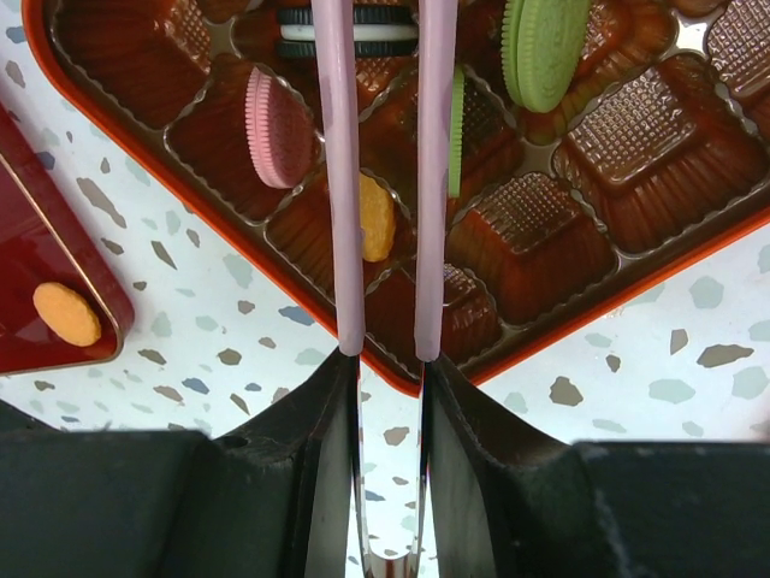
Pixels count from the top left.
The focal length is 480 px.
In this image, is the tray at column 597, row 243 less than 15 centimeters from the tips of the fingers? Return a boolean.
true
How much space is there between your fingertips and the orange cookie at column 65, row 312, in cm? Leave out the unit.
23.0
